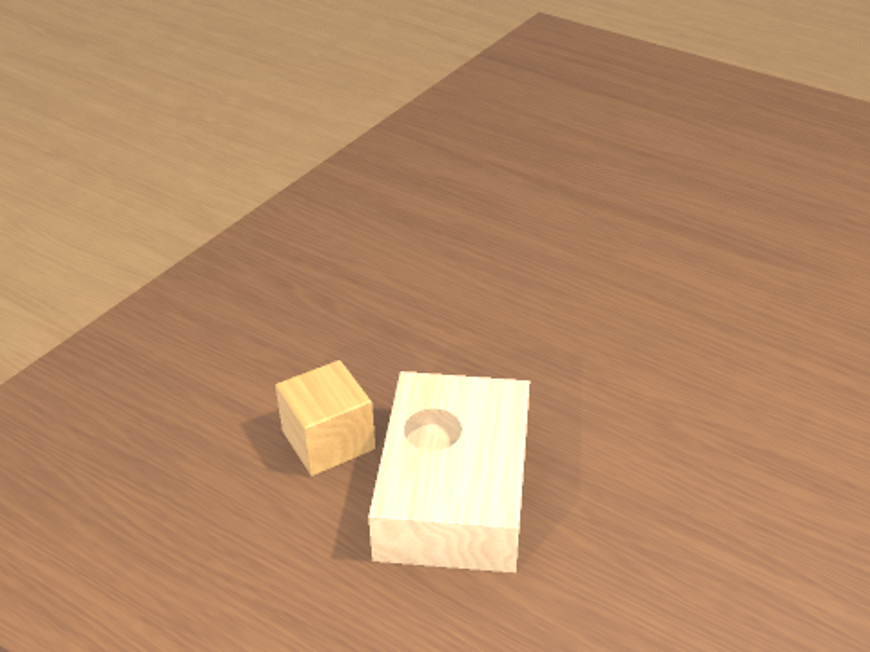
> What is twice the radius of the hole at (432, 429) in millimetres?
38
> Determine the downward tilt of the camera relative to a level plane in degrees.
41
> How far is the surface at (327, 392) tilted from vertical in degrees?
90
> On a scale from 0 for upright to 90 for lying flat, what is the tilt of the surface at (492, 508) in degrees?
90
